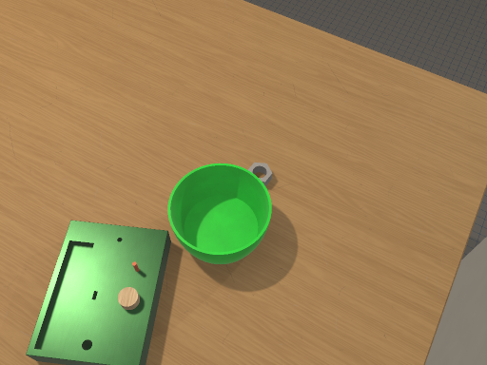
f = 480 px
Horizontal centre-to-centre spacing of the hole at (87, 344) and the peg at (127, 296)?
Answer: approximately 7 cm
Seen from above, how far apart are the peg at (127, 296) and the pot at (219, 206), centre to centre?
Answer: approximately 15 cm
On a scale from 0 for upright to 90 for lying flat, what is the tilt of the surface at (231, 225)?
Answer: approximately 90°
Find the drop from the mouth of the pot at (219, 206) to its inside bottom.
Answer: approximately 6 cm
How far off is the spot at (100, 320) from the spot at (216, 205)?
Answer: approximately 22 cm
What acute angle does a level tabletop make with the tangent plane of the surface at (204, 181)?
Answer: approximately 80°
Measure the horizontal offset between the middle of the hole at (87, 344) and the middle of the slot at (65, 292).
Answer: approximately 7 cm
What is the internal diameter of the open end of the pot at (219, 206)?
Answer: approximately 13 cm
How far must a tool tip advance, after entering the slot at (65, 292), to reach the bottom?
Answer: approximately 1 cm
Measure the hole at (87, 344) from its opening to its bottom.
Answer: approximately 2 cm
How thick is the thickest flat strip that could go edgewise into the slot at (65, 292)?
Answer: approximately 3 cm
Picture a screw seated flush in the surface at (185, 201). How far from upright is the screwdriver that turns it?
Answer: approximately 75°
